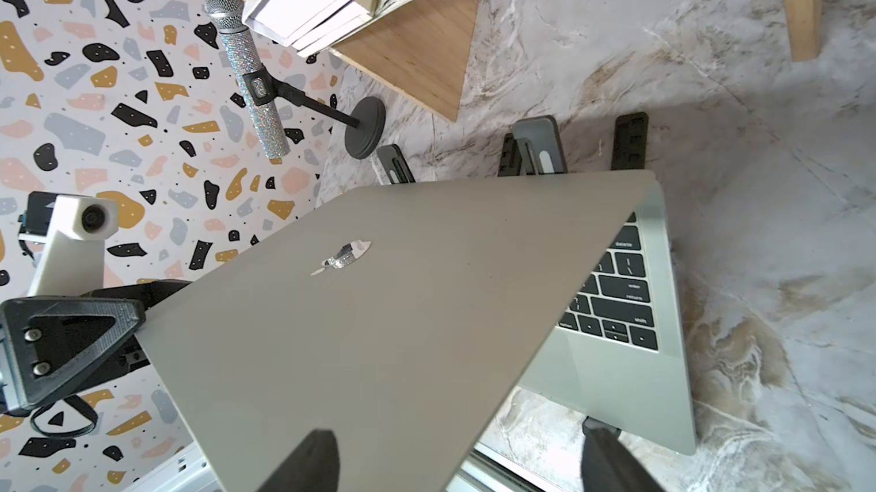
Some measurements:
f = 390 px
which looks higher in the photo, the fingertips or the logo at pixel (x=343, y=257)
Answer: The logo at pixel (x=343, y=257) is higher in the photo.
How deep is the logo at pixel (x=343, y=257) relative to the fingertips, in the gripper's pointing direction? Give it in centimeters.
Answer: 15.1 cm more.
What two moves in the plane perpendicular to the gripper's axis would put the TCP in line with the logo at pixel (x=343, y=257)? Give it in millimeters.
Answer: Shift 79 mm to the left and 39 mm down.
